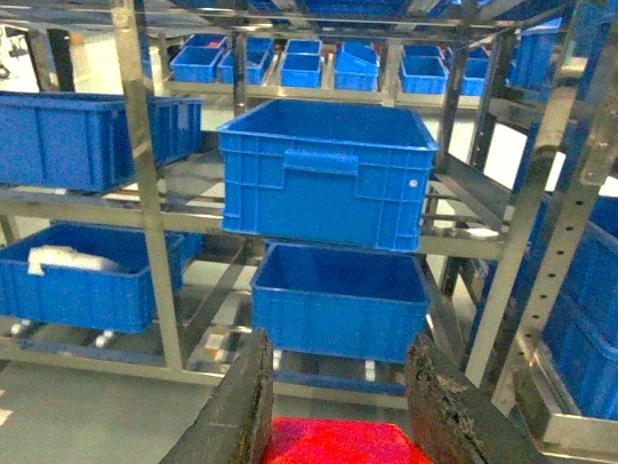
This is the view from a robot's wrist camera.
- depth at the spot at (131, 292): 1.089 m
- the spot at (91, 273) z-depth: 1.083 m
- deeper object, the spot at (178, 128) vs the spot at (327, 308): The spot at (178, 128)
